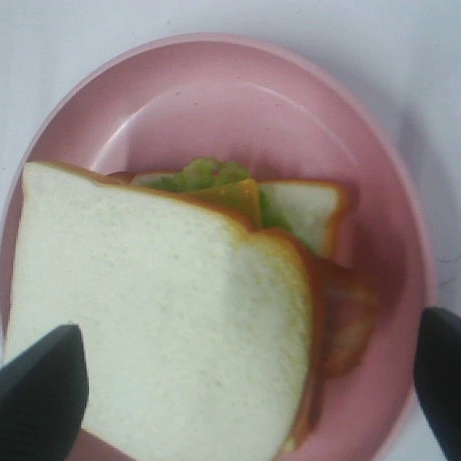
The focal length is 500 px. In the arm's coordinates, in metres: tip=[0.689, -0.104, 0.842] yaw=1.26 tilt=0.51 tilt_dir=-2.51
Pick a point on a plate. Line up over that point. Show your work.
Plate: at (228, 97)
Where the gripper would land: (300, 306)
Error right in the image ≈ -0.050 m
Error up in the image ≈ 0.080 m
Image right, in the arm's axes = (cos(yaw), sin(yaw)) = (cos(1.26), sin(1.26)) = (0.306, 0.952)
Image up, in the arm's axes = (-sin(yaw), cos(yaw)) = (-0.952, 0.306)
Move = error right · image right + error up · image up = -0.050 · (0.306, 0.952) + 0.080 · (-0.952, 0.306) = (-0.091, -0.023) m
New position = tip + move = (0.689, -0.104) + (-0.091, -0.023) = (0.598, -0.127) m
Distance to move = √((-0.091)² + (-0.023)²) = 0.094 m
Already lined up (within 0.02 m)? 0.094 ≥ 0.02, so no
